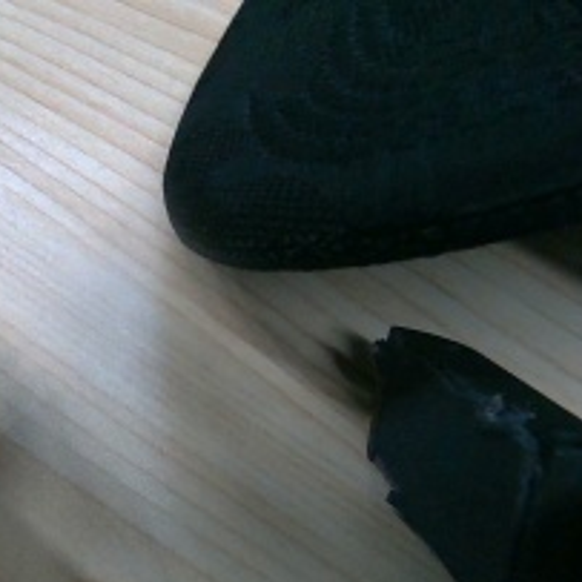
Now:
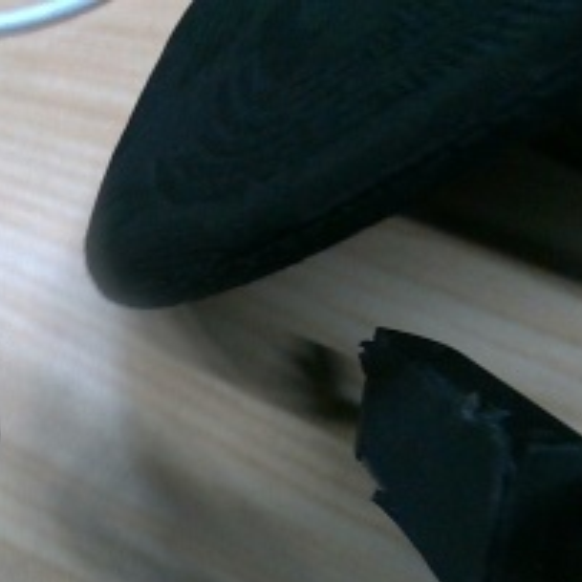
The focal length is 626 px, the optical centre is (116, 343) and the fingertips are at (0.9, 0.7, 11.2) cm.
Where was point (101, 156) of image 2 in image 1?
[182, 69]
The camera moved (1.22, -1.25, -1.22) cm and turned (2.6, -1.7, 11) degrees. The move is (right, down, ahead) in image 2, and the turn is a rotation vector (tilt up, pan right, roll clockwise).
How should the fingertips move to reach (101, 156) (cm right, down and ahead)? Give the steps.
In image 1: (182, 69)
Lens distortion: small
Without the rotation = (182, 69) rotated by (-2.6, 1.7, -11) degrees = (149, 92)
Parallax in y = 92 - 156 = -64 px
Pixels from centre = 92 - 343 = -251 px
Depth = (focal length · move down - pixels from centre · move ahead) / parallax = (626 · (-1.25) - (-251) · (-1.22)) / (-64) = (-782.5 - 306.22) / (-64) = -1088.72 / (-64) = 17.0 cm
Right of the camera = (x - centre x) · depth / focal length = (101 - 116) · 17.0 / 626 = -0.4 cm
Down from the camera = (y - centre y) · depth / focal length = (156 - 343) · 17.0 / 626 = -5.1 cm
Offset = (right, down, depth) - fingertips = (-0.4, -5.1, 17.0) - (0.9, 0.7, 11.2) = (-1.3, -5.8, 5.8) cm
Between the fingers? no
